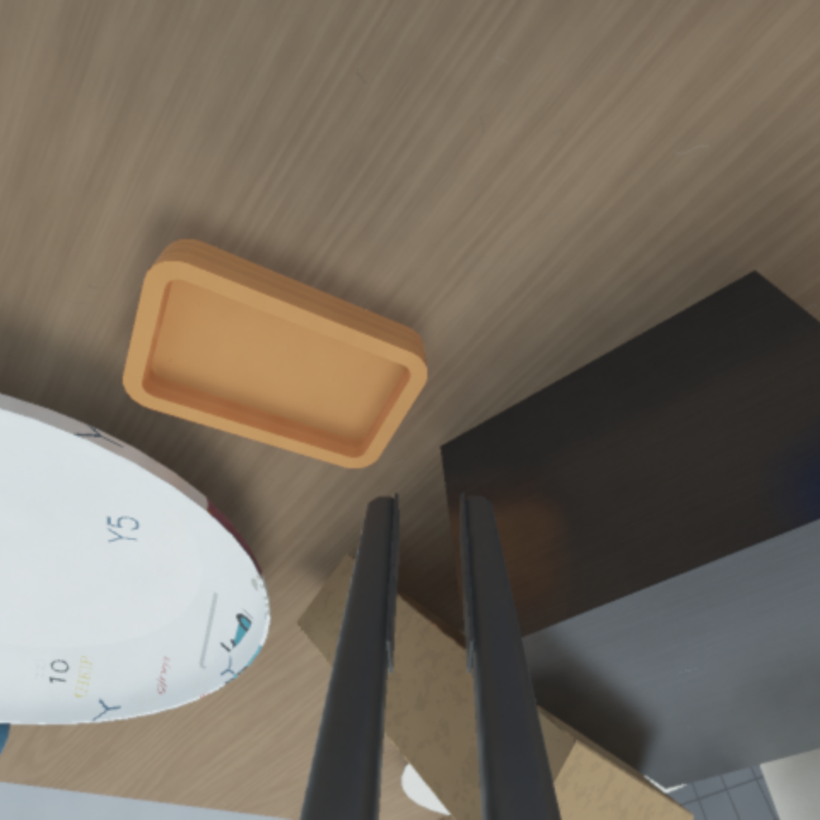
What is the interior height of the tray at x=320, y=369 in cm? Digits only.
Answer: 0.8
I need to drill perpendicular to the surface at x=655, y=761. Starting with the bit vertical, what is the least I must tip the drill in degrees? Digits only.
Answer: 0
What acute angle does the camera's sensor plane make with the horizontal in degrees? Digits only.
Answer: 39
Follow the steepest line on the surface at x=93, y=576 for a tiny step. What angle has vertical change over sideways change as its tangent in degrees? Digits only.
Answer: 0
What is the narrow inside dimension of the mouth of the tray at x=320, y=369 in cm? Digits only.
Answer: 3.6
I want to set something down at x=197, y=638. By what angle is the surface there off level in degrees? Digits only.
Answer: 25
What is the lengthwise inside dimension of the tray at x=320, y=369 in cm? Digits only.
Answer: 6.1
